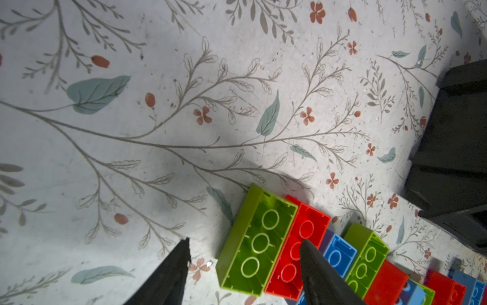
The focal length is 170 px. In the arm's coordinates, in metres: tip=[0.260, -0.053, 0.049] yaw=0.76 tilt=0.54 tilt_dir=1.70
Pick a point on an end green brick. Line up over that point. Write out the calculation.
End green brick: at (253, 243)
Where the gripper would land: (233, 231)
Offset right in the image ≈ 0.014 m
Offset up in the image ≈ -0.009 m
Image right, in the arm's axes = (cos(yaw), sin(yaw)) = (cos(0.76), sin(0.76)) = (0.725, 0.689)
Image up, in the arm's axes = (-sin(yaw), cos(yaw)) = (-0.689, 0.725)
Move = offset right · image right + offset up · image up = 0.014 · (0.725, 0.689) + (-0.009) · (-0.689, 0.725) = (0.016, 0.003) m
Goal = tip + move = (0.260, -0.053) + (0.016, 0.003) = (0.276, -0.050) m
Length of the move = √(0.016² + 0.003²) = 0.016 m
Lined up to begin with (within 0.02 m)? 0.016 < 0.02, so yes
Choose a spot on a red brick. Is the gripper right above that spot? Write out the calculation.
Red brick: at (311, 224)
Where the gripper would land: (233, 231)
Offset right in the image ≈ 0.058 m
Offset up in the image ≈ -0.001 m
Image right, in the arm's axes = (cos(yaw), sin(yaw)) = (cos(0.76), sin(0.76)) = (0.725, 0.689)
Image up, in the arm's axes = (-sin(yaw), cos(yaw)) = (-0.689, 0.725)
Move = offset right · image right + offset up · image up = 0.058 · (0.725, 0.689) + (-0.001) · (-0.689, 0.725) = (0.043, 0.039) m
Goal = tip + move = (0.260, -0.053) + (0.043, 0.039) = (0.303, -0.014) m
Length of the move = √(0.043² + 0.039²) = 0.058 m
Lined up (within 0.02 m)? 0.058 ≥ 0.02, so no
